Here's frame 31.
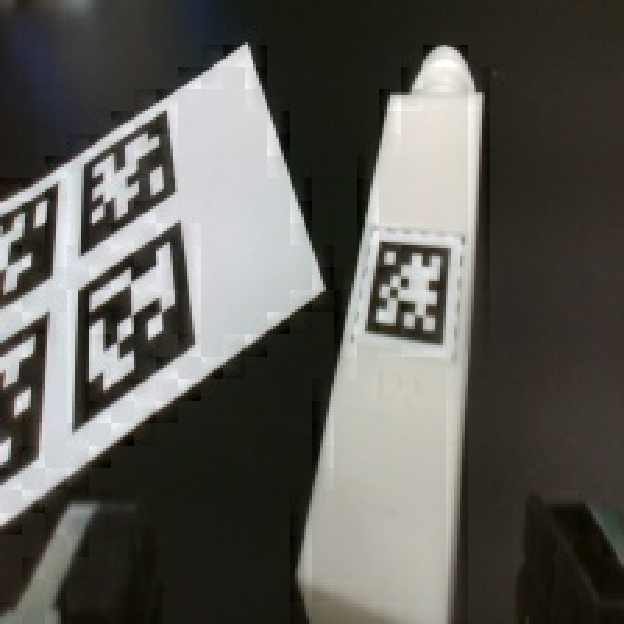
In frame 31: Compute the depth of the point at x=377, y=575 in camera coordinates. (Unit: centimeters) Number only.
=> 9.0
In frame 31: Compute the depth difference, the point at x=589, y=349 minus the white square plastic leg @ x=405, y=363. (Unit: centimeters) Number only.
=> 2.4
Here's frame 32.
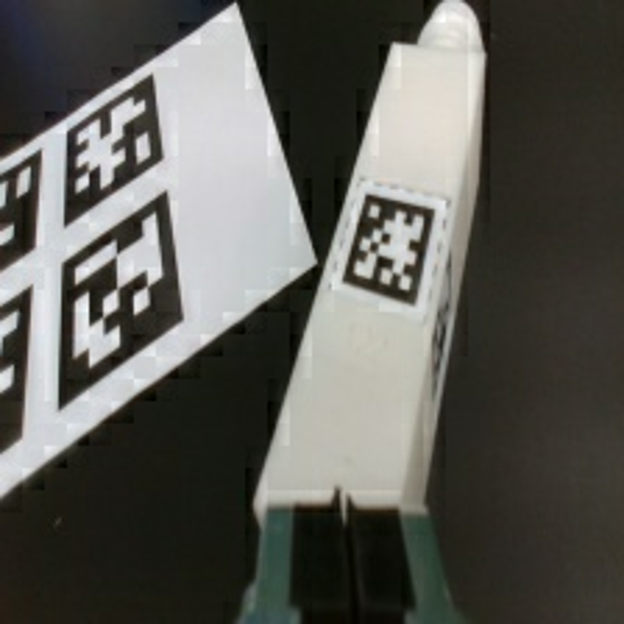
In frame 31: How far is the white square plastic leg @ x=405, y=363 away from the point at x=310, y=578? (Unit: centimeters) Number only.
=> 3.8
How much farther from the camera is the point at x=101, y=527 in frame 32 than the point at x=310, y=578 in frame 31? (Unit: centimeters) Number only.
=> 4.5
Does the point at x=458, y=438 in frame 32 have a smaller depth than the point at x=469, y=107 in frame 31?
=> Yep
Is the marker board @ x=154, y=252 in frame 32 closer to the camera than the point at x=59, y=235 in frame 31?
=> Yep
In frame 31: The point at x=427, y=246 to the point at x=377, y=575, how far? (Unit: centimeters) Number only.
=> 5.9
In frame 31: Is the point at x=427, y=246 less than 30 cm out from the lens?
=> Yep
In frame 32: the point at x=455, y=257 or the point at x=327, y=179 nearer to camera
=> point at x=455, y=257
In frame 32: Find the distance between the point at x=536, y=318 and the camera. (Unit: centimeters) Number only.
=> 13.3
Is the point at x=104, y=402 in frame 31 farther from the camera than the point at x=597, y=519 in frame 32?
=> Yep
